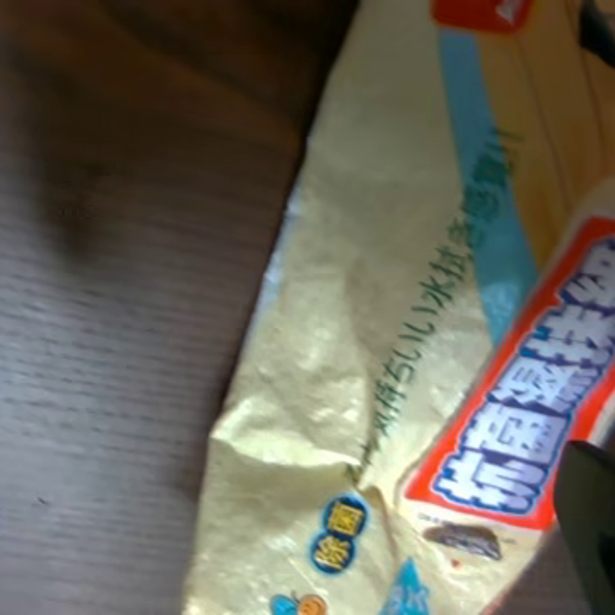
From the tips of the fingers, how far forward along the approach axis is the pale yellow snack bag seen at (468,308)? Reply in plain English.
Counting only the direction the gripper points, the pale yellow snack bag is ahead of the jaw tips by 3.1 cm.
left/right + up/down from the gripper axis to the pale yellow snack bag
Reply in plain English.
In the wrist camera view, aligning the jaws with the pale yellow snack bag takes a move of 4.3 cm right and 2.4 cm up.
